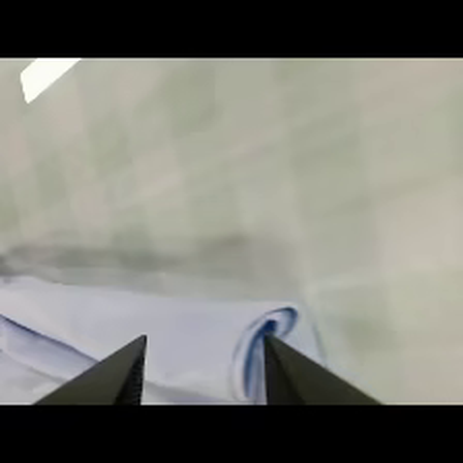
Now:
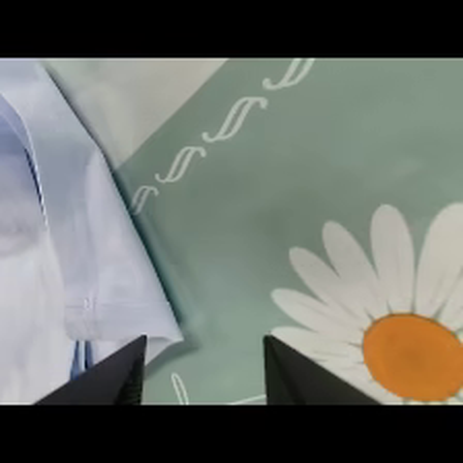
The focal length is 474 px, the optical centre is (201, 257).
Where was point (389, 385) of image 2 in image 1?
out of view
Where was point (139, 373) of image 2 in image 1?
on the gripper
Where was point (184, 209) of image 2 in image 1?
out of view
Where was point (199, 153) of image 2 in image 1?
out of view
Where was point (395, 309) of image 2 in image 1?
out of view
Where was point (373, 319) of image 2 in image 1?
out of view
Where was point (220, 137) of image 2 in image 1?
out of view
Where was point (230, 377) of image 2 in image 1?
out of view
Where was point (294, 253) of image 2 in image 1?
out of view
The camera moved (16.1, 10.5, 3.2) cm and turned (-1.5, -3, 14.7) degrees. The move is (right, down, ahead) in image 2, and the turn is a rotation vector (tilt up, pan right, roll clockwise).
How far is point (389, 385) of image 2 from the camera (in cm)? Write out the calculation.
Same point in image 1: out of view, so can't triangulate
Depth ≈ 19.9 cm
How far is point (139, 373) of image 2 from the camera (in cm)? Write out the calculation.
Same point in image 1: it moves with the camera, so can't triangulate
Depth ≈ 17.6 cm
